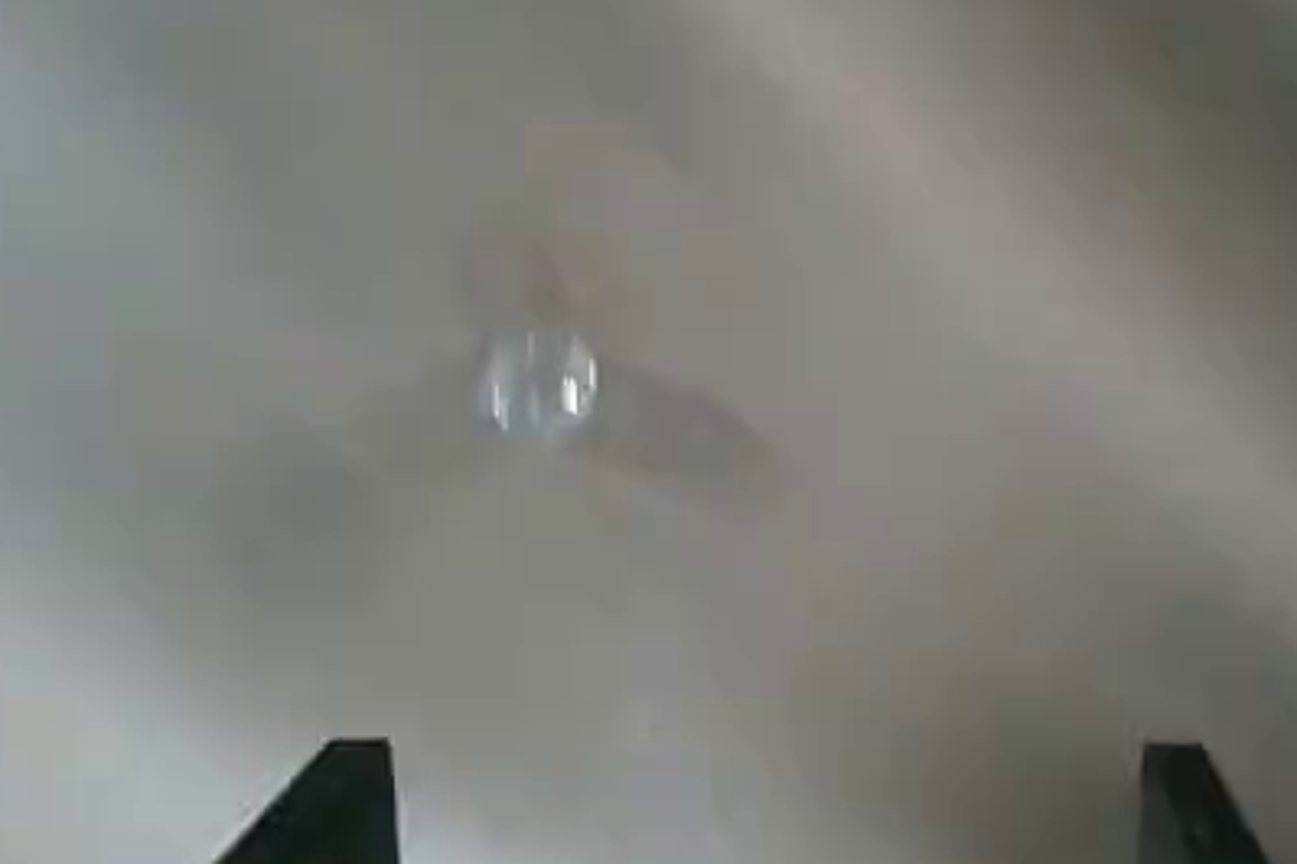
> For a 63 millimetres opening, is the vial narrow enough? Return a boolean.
true
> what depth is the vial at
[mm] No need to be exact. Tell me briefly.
Around 361 millimetres.
